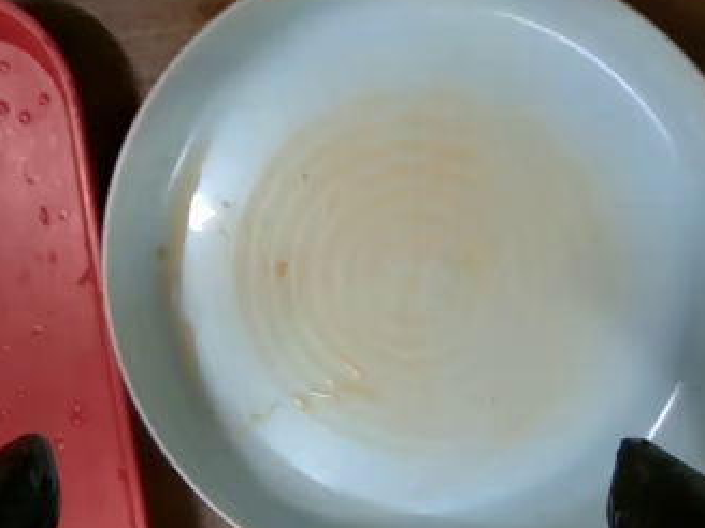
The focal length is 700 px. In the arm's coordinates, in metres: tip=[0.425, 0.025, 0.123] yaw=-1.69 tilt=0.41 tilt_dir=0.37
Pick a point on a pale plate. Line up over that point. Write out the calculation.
Pale plate: at (441, 241)
Where the gripper would land: (414, 299)
Error right in the image ≈ 0.008 m
Error up in the image ≈ 0.018 m
Image right, in the arm's axes = (cos(yaw), sin(yaw)) = (cos(-1.69), sin(-1.69)) = (-0.119, -0.993)
Image up, in the arm's axes = (-sin(yaw), cos(yaw)) = (0.993, -0.119)
Move = error right × image right + error up × image up = 0.008 × (-0.119, -0.993) + 0.018 × (0.993, -0.119) = (0.017, -0.010) m
Goal = tip + move = (0.425, 0.025) + (0.017, -0.010) = (0.442, 0.015) m
Length of the move = √(0.017² + (-0.010)²) = 0.01972 m
Already lined up (within 0.02 m)? 0.01972 < 0.02, so yes
